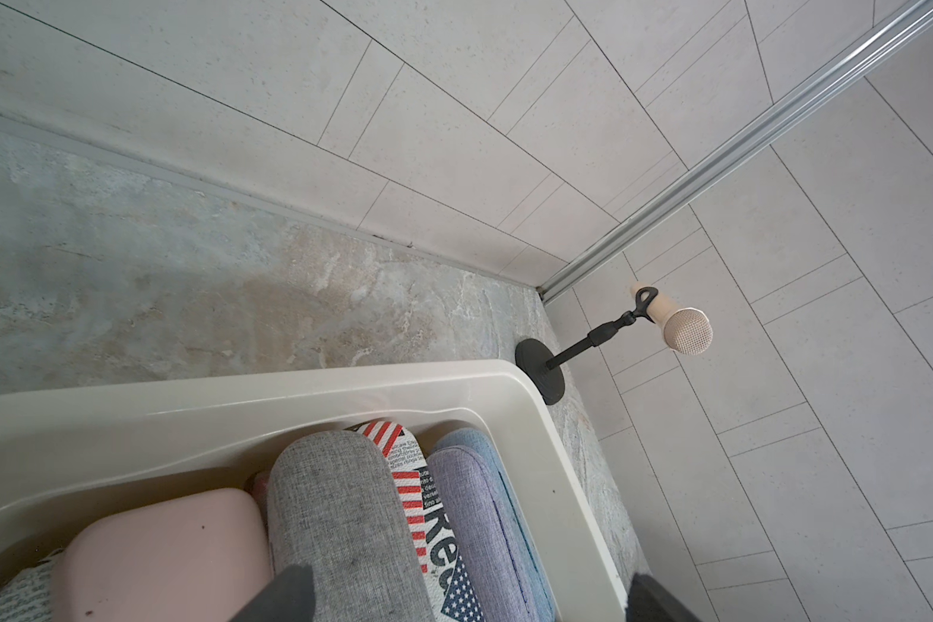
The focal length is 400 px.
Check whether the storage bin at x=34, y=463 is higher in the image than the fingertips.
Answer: Yes.
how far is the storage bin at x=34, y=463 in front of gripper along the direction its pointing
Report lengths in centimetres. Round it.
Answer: 4 centimetres.
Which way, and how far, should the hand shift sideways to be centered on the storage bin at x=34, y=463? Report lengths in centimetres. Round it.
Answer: 14 centimetres left.
